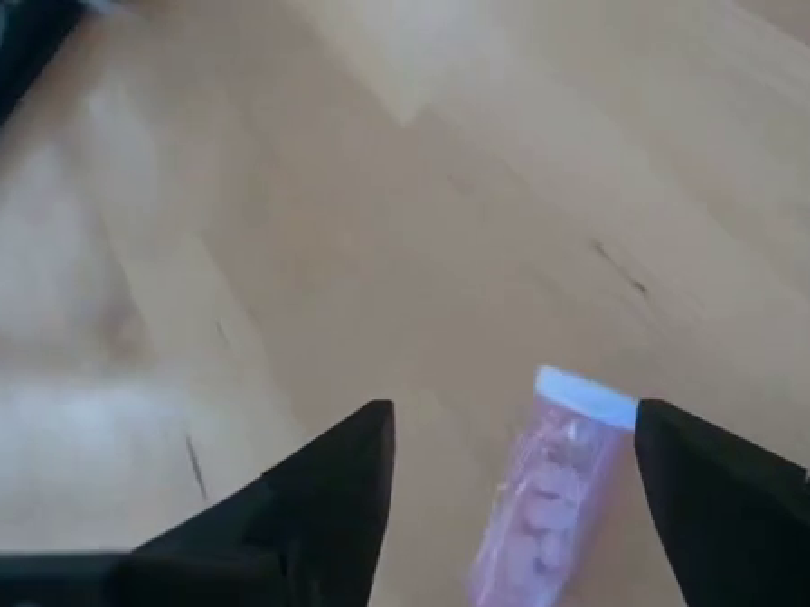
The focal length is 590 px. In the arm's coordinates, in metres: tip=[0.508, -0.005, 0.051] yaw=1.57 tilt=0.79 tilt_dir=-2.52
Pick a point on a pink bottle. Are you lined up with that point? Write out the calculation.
Pink bottle: at (550, 497)
Going straight down, the gripper lands at: (615, 438)
Offset right in the image ≈ -0.018 m
Offset up in the image ≈ -0.015 m
Image right, in the arm's axes = (cos(yaw), sin(yaw)) = (cos(1.57), sin(1.57)) = (0.001, 1.000)
Image up, in the arm's axes = (-sin(yaw), cos(yaw)) = (-1.000, 0.001)
Move = offset right × image right + offset up × image up = -0.018 × (0.001, 1.000) + (-0.015) × (-1.000, 0.001) = (0.015, -0.018) m
Target = tip + move = (0.508, -0.005) + (0.015, -0.018) = (0.523, -0.023) m
Length of the move = √(0.015² + (-0.018)²) = 0.023 m
Lined up (within 0.02 m)? 0.023 ≥ 0.02, so no
